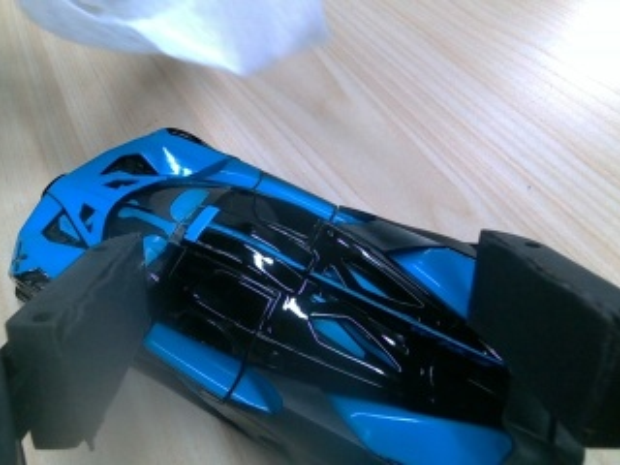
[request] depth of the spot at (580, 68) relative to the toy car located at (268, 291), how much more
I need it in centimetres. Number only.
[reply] 12.1
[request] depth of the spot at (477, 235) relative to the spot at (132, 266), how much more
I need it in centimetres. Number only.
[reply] 7.4
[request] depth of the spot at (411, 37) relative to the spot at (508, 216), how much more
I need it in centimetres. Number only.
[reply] 6.7
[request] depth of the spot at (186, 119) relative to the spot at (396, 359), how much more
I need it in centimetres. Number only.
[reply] 8.2
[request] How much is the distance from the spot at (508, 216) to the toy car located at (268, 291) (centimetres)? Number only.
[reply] 10.4
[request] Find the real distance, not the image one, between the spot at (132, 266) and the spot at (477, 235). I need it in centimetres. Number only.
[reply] 11.8
